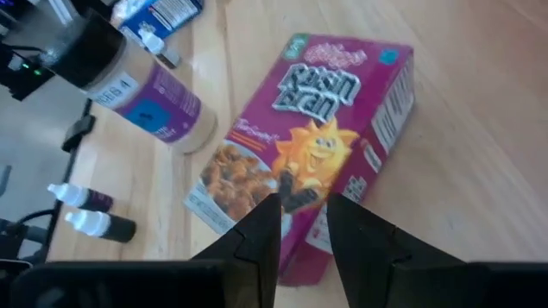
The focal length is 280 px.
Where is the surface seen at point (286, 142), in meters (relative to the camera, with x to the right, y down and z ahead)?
(0.006, -0.005, 0.134)

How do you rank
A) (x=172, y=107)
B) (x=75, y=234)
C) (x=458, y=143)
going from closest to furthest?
(x=458, y=143), (x=172, y=107), (x=75, y=234)

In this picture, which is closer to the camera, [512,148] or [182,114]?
[512,148]

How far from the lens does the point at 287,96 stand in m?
0.147

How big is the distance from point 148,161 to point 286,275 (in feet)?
0.648

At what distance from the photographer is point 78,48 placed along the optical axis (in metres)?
0.154

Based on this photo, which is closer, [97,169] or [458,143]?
[458,143]

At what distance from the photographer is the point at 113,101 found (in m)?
0.181

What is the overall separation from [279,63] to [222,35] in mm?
167

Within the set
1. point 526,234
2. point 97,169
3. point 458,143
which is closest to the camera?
point 526,234

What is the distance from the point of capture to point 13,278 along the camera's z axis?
0.243 m

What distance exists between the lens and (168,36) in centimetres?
37.0

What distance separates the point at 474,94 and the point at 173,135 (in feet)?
0.647

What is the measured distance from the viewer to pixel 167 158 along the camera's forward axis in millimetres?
249

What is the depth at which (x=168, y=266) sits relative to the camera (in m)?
0.035

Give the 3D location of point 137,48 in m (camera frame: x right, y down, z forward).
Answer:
(-0.087, -0.067, 0.178)

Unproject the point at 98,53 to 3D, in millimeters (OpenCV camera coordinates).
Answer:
(-101, -58, 160)

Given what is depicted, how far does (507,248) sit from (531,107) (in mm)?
68

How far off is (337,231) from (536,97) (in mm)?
121

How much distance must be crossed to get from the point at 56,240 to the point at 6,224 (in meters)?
0.046

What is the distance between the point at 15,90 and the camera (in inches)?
22.13

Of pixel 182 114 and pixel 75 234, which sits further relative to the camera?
pixel 75 234

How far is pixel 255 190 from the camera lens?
0.430ft
